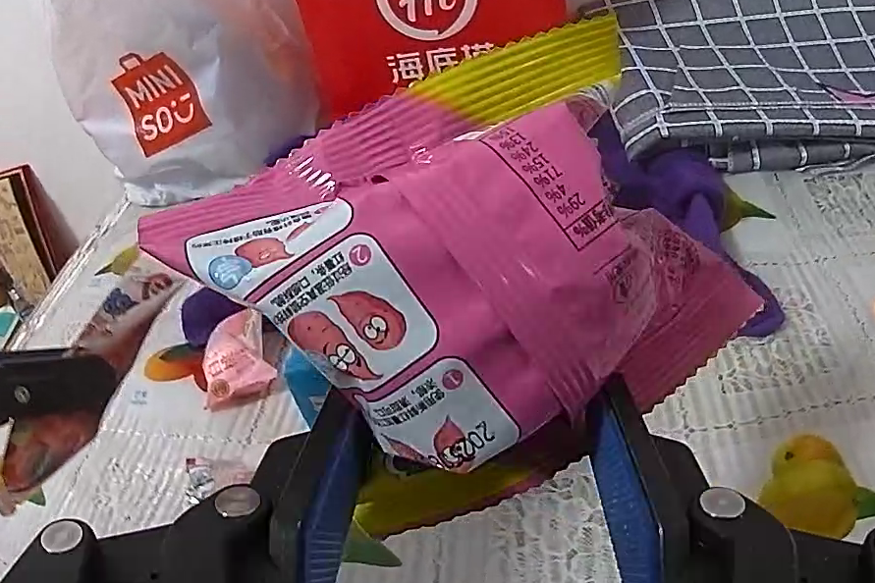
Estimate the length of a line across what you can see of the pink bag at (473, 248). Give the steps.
True span ≈ 5.7 cm
Endpoints: (324, 373), (595, 147)
Apparent span = √((595 - 324)² + (373 - 147)²) = 353 px
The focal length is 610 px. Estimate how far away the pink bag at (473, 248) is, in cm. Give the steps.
Depth = focal length × true span / apparent span = 610 × 5.7 / 353 = 9.8 cm
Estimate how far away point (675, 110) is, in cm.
43.7
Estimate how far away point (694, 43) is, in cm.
51.8
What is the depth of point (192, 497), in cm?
28.6
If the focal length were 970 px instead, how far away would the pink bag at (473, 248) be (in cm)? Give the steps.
Depth = focal length × true span / apparent span = 970 × 5.7 / 353 = 15.7 cm
